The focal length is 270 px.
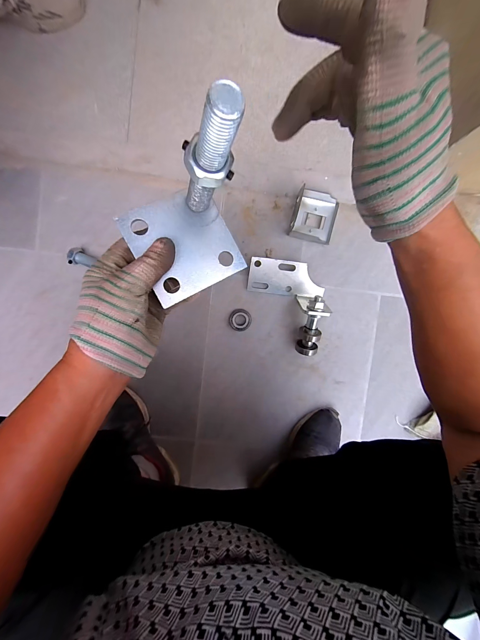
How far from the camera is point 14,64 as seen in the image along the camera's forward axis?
545mm

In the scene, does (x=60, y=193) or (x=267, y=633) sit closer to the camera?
(x=267, y=633)

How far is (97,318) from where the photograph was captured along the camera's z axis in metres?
0.218

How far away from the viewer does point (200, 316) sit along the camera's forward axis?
618 mm

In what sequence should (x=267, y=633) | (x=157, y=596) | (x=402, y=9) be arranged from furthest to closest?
(x=157, y=596)
(x=267, y=633)
(x=402, y=9)

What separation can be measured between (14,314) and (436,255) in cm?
76.9

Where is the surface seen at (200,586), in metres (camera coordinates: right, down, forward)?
(-0.032, 0.211, 0.212)

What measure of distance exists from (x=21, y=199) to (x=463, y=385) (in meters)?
0.815

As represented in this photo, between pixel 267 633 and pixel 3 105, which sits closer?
pixel 267 633

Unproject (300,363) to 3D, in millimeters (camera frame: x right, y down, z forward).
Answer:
(143, 104, 638)

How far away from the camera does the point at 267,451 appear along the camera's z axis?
2.105 ft

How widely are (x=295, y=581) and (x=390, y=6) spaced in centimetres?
34.8

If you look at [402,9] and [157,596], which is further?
[157,596]

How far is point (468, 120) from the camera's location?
0.423 meters

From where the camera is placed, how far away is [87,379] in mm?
219

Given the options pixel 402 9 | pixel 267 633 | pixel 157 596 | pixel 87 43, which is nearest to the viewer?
pixel 402 9

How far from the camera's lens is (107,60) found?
1.785ft

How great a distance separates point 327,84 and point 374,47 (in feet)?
0.218

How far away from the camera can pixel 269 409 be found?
0.640 m

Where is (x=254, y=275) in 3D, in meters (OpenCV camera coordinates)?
(0.033, -0.100, 0.606)

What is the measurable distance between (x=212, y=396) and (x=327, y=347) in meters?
0.301

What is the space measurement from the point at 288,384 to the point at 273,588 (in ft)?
1.486

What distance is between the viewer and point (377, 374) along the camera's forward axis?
657mm
